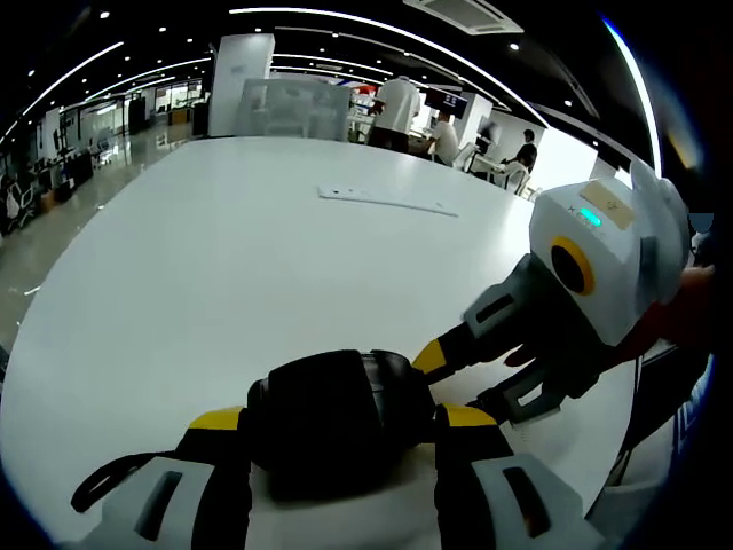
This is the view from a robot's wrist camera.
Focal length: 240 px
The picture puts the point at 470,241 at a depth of 37.7 cm.
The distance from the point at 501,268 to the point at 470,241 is 7.3 cm.
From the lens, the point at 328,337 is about 18.6 cm away.
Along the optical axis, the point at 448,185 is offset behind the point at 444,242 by 29.5 cm.
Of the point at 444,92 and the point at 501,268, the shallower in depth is the point at 501,268.
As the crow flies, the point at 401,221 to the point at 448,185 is 40.9 cm.
